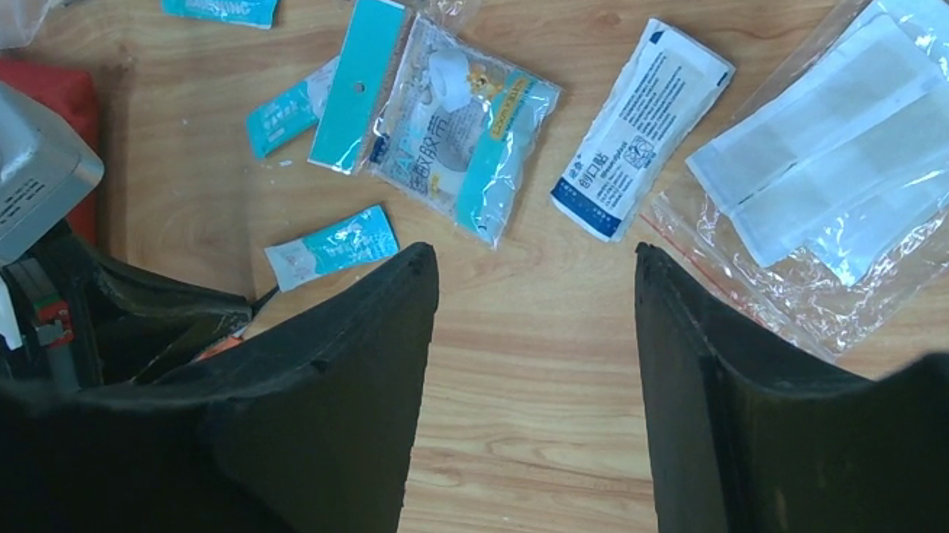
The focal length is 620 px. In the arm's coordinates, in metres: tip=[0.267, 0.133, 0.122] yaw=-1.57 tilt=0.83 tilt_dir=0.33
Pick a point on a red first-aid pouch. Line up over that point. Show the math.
Red first-aid pouch: at (58, 86)
Going straight down, the gripper lands at: (627, 204)
Gap right in the picture: about -0.292 m
Gap up in the picture: about 0.052 m
Picture right, in the arm's axes = (cos(yaw), sin(yaw)) = (cos(-1.57), sin(-1.57)) = (0.001, -1.000)
Picture up, in the arm's axes = (-sin(yaw), cos(yaw)) = (1.000, 0.001)
Move = gap right * picture right + gap up * picture up = -0.292 * (0.001, -1.000) + 0.052 * (1.000, 0.001) = (0.052, 0.292) m
Goal = tip + move = (0.267, 0.133) + (0.052, 0.292) = (0.319, 0.425) m
Distance to move = sqrt(0.052^2 + 0.292^2) = 0.297 m
Lined up already (within 0.02 m)? 0.297 >= 0.02, so no
